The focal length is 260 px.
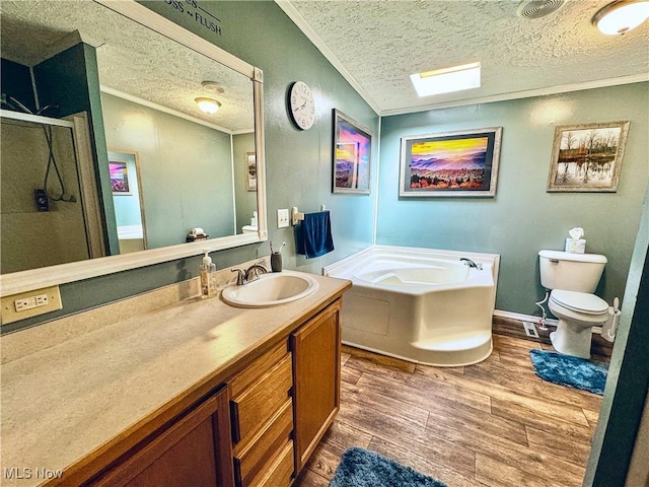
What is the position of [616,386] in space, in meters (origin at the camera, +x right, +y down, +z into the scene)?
(0.78, 0.38, 0.71)

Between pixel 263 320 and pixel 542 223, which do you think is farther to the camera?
pixel 542 223

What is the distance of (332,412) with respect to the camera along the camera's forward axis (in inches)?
60.0

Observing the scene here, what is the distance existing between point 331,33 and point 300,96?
1.67ft

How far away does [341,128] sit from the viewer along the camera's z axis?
96.2 inches

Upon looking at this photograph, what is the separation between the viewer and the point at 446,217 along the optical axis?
127 inches

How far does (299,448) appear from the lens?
3.97ft

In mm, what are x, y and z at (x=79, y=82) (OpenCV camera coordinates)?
(-817, -536, 881)

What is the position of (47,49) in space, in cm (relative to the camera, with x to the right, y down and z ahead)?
(-86, -60, 82)

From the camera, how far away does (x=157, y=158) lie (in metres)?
1.12

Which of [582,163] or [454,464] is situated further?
[582,163]

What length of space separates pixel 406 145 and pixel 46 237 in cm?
333

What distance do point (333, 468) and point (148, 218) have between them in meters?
1.50

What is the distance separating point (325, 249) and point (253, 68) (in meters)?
1.34

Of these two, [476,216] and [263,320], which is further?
[476,216]

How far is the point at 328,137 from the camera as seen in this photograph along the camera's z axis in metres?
2.27

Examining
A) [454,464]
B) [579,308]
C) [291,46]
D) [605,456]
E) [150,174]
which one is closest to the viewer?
[605,456]

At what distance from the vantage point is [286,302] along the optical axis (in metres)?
1.17

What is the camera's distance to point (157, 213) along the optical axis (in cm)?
113

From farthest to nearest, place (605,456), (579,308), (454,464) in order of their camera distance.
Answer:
(579,308) → (454,464) → (605,456)

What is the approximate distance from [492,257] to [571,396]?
1.48 metres

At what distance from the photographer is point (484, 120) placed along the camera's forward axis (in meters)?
2.93

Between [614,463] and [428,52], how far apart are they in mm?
2476
